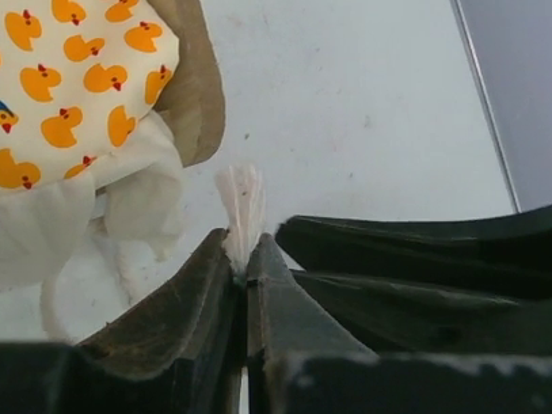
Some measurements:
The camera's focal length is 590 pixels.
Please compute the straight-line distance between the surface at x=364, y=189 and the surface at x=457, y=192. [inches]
Roughly 5.1 in.
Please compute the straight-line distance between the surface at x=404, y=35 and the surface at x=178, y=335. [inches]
Roughly 20.8 in.
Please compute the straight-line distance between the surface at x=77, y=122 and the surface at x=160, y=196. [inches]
Roughly 2.2 in.
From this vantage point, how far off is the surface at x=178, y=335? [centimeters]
Roughly 8.2 cm.
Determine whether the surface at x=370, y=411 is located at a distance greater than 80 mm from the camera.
No.
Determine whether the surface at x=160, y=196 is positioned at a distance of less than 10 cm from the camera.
No.
